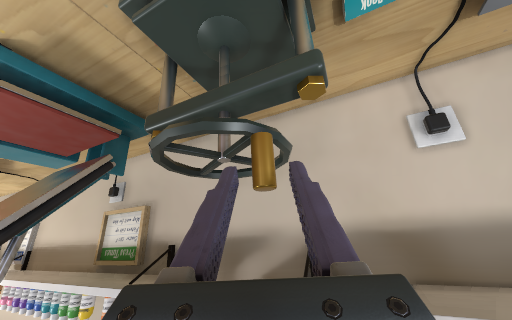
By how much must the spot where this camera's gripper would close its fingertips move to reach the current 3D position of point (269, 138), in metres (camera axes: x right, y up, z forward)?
(0.006, 0.029, 0.006)

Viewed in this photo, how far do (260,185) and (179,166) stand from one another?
149mm

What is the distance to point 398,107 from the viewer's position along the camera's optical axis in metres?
0.497

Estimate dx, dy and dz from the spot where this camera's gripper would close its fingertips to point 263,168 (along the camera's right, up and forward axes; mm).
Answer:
(0, 4, -6)

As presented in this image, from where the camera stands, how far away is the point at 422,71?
0.498 meters

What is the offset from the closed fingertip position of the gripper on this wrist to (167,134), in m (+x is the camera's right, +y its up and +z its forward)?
(-0.083, 0.033, 0.007)

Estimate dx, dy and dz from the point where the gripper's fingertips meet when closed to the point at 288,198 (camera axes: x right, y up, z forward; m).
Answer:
(0.082, -0.094, 0.381)

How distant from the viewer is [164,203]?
743 millimetres

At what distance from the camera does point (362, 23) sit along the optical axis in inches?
14.65

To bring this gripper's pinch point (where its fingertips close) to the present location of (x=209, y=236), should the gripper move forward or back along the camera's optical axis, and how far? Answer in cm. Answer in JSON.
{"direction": "back", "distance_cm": 7.6}

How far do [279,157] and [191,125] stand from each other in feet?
0.397

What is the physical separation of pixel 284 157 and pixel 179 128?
121mm

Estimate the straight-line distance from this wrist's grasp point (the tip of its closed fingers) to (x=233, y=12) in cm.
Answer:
23.2

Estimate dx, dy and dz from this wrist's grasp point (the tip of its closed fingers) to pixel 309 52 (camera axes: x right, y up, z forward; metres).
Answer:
(0.049, 0.121, 0.039)

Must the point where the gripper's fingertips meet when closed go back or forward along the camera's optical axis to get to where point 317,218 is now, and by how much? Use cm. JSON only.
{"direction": "back", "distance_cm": 7.4}

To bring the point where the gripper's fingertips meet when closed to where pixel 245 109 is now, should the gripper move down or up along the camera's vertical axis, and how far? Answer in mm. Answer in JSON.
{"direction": "up", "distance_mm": 75}

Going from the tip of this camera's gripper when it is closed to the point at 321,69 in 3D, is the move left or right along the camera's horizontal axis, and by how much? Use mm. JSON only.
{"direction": "right", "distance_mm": 59}

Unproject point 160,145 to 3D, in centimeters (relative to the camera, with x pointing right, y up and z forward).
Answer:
(-9.0, 1.4, 19.0)

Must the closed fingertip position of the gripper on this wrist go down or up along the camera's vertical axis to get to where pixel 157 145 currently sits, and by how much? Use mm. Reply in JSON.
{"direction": "up", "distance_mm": 24}

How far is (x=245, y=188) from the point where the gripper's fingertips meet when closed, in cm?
45.6
